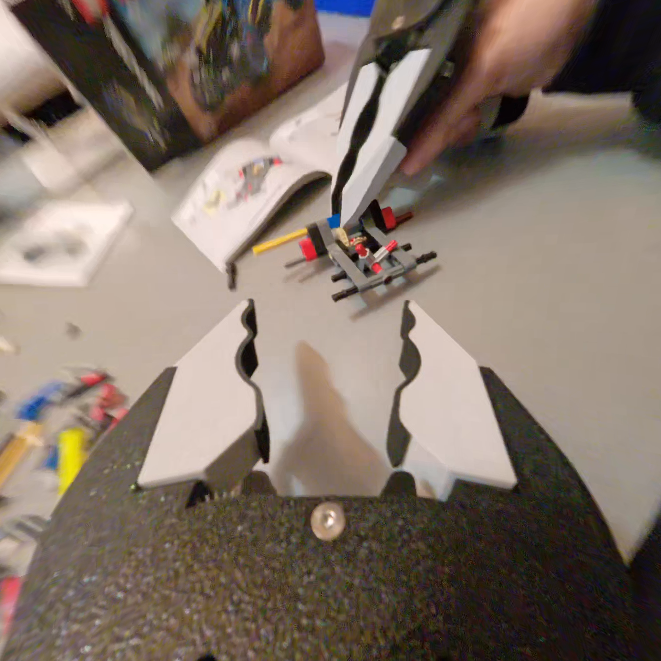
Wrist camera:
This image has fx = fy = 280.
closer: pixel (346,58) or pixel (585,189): pixel (585,189)
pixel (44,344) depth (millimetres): 233
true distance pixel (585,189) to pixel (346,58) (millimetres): 325
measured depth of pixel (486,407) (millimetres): 77
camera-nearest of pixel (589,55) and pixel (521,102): pixel (589,55)
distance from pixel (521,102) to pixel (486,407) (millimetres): 240
